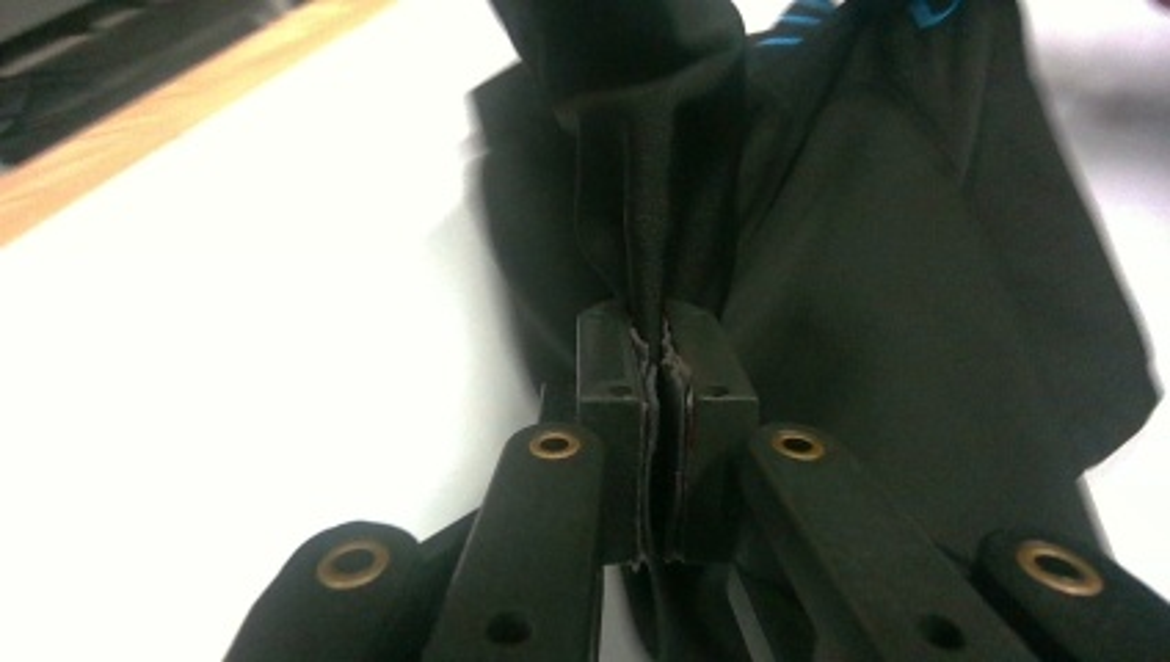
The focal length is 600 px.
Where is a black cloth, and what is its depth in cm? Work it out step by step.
Location: (923, 238)
Edges: (506, 278), (1113, 278)
Apparent size = 1113 - 506 = 607 px
Real size ≈ 22.3 cm
Depth = focal length * real size / apparent size = 600 * 22.3 / 607 = 22.0 cm
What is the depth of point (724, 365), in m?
0.088
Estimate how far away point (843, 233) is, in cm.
23.2
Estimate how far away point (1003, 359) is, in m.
0.201
